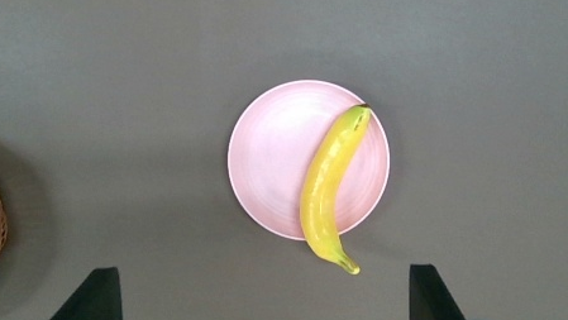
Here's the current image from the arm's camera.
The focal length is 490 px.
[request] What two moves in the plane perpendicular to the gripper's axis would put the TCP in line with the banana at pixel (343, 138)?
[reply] It's 68 mm to the right and 37 mm down in the gripper's frame.
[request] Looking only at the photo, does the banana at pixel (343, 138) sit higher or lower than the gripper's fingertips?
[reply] In the photo, the banana at pixel (343, 138) appears higher than the gripper's fingertips.
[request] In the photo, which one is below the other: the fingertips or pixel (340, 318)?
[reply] In the photo, pixel (340, 318) is below the fingertips.
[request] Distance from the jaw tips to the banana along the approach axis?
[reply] 412 mm ahead.
